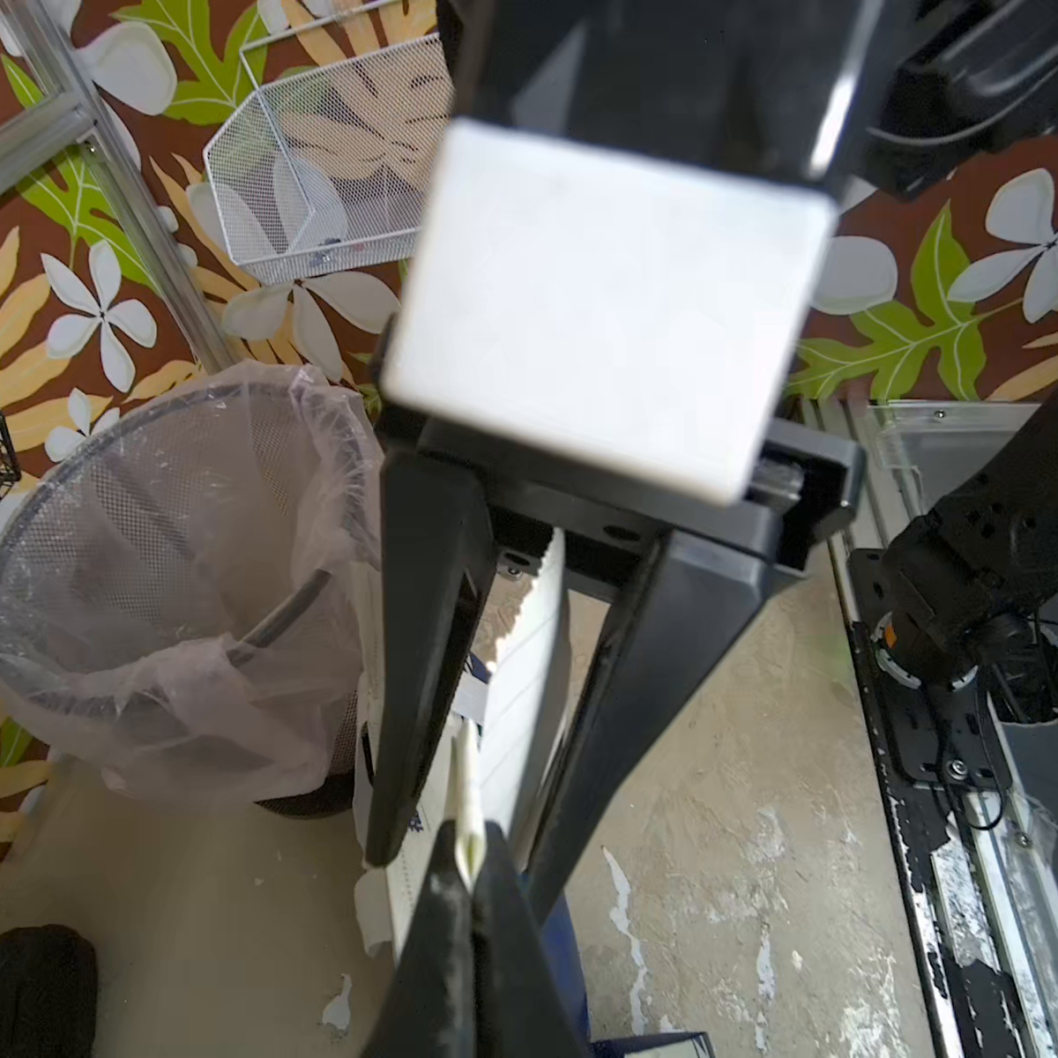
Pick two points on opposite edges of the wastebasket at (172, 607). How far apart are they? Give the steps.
Real size ≈ 25.9 cm
Edge pixels: (148, 798), (201, 381)
Size in pixels = sqrt((201 - 148)^2 + (798 - 381)^2) = 420 px
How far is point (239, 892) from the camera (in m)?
0.479
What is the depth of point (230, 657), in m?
0.288
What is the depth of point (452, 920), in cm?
7.3
